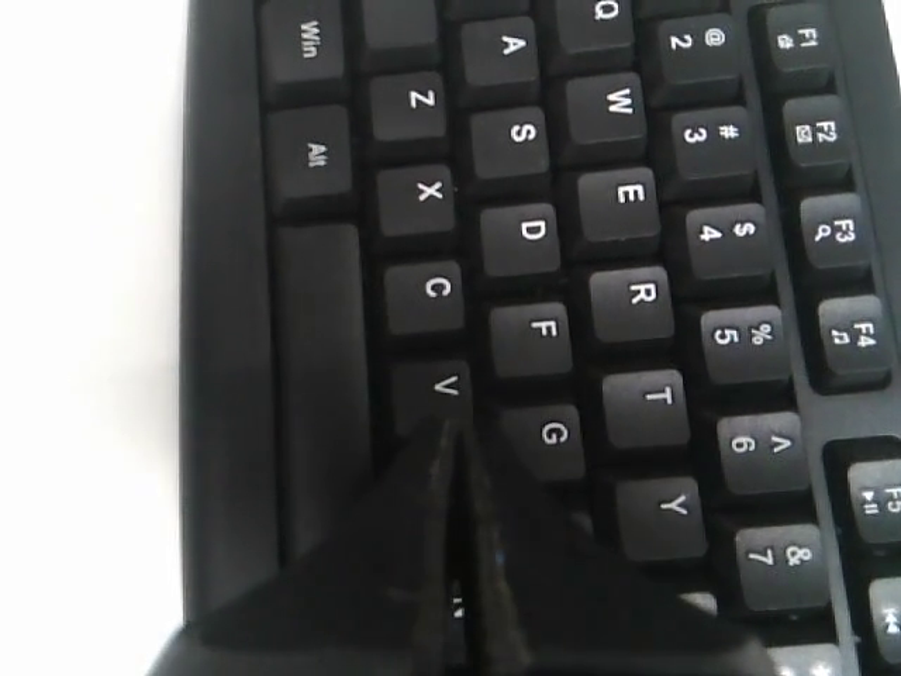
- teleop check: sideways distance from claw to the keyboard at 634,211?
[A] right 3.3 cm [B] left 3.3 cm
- [A]
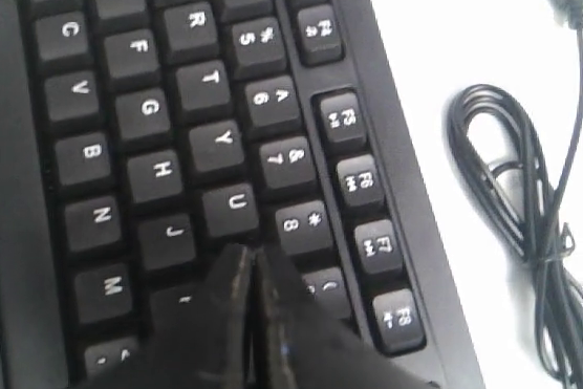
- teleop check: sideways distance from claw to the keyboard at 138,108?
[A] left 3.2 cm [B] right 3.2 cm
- [A]
